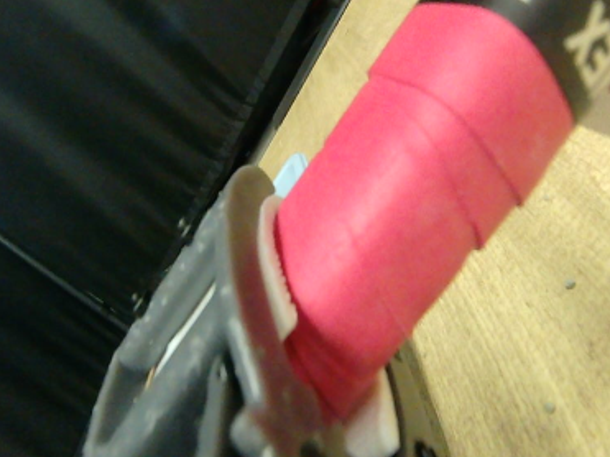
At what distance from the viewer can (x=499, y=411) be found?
0.156 meters

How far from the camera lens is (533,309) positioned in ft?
0.518

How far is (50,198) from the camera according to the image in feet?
2.125

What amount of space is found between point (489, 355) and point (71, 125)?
0.616 meters

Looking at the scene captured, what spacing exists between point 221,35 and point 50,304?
17.07 inches

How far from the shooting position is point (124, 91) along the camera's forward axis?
63.8cm

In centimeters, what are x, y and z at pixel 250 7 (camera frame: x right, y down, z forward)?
(-7.2, -30.8, 64.7)

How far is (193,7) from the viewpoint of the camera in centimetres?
62.5

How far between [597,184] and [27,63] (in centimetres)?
65.2

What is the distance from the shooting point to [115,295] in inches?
28.12

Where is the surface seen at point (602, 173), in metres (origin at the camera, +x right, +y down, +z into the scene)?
(0.088, -0.017, 0.155)

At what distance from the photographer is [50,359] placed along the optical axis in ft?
2.196

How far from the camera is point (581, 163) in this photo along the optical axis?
165mm

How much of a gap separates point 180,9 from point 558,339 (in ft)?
2.030

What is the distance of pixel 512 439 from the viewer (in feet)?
0.490

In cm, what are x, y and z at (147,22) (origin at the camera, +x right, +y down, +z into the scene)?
(-21.1, -27.5, 61.6)

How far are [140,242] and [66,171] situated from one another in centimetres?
14.2

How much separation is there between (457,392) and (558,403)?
0.035m
